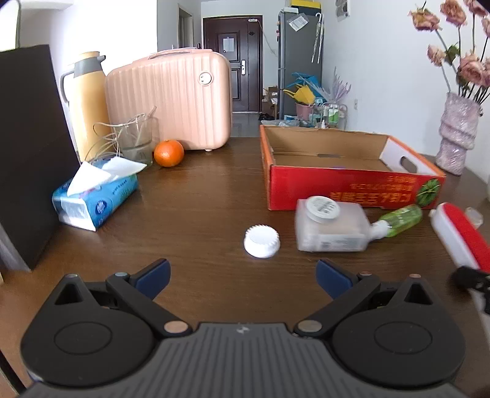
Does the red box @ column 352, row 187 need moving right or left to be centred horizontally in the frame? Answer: left
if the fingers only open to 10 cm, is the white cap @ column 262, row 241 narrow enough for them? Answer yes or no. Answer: yes
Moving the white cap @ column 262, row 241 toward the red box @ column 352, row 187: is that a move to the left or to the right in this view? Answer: right
